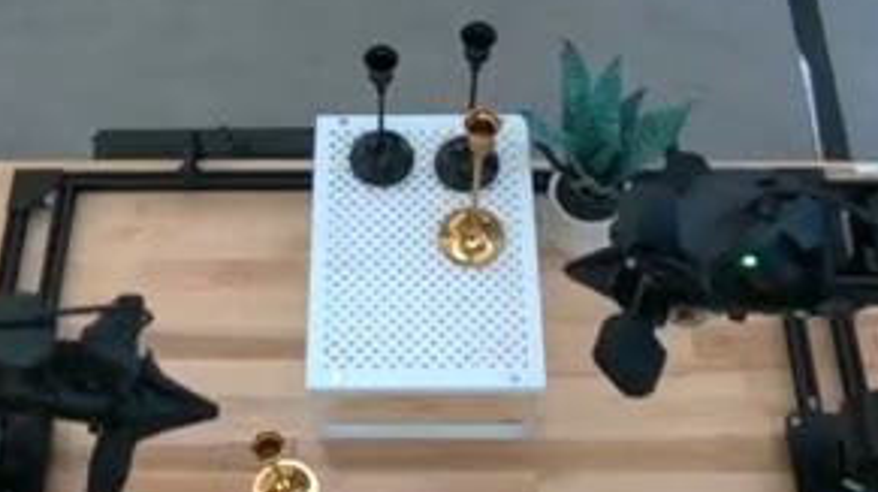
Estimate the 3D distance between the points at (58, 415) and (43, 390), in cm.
2.8
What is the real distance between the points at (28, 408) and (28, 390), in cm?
2.0
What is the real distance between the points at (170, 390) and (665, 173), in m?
0.439
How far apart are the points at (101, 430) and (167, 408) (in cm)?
5.5
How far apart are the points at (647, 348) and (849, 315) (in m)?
0.134
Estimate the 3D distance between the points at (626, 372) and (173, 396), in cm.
37.8
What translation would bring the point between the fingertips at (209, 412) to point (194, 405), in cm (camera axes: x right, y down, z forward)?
-1.1, -0.6, -1.0
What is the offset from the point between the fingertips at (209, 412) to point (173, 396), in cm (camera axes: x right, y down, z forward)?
-2.8, -1.4, -1.1
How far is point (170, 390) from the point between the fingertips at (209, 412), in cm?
3.8
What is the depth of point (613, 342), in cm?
66.5
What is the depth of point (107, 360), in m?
0.740
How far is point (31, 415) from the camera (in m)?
0.776
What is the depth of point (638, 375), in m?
0.673
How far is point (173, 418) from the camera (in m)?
0.809
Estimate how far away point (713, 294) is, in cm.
66.3
